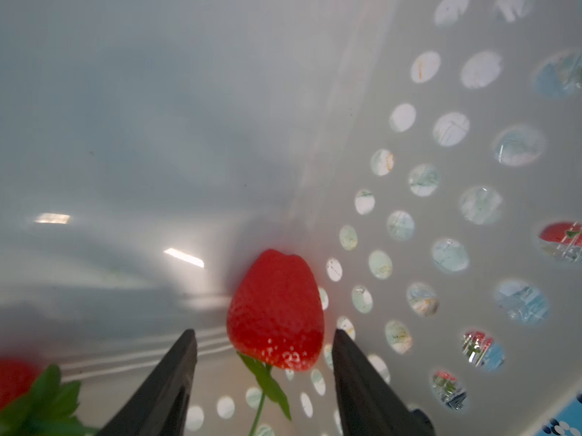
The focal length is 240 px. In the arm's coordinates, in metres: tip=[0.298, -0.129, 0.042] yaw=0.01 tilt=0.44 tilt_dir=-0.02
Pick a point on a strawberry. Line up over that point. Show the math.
Strawberry: at (275, 309)
Where the gripper would land: (259, 343)
Offset right in the image ≈ 0.008 m
Offset up in the image ≈ 0.011 m
Image right, in the arm's axes = (cos(yaw), sin(yaw)) = (cos(0.01), sin(0.01)) = (1.000, 0.010)
Image up, in the arm's axes = (-sin(yaw), cos(yaw)) = (-0.010, 1.000)
Move = offset right × image right + offset up × image up = 0.008 × (1.000, 0.010) + 0.011 × (-0.010, 1.000) = (0.008, 0.011) m
Goal = tip + move = (0.298, -0.129) + (0.008, 0.011) = (0.306, -0.118) m
Distance to move = √(0.008² + 0.011²) = 0.014 m
Lined up before the move (within 0.02 m)? 0.014 < 0.02, so yes
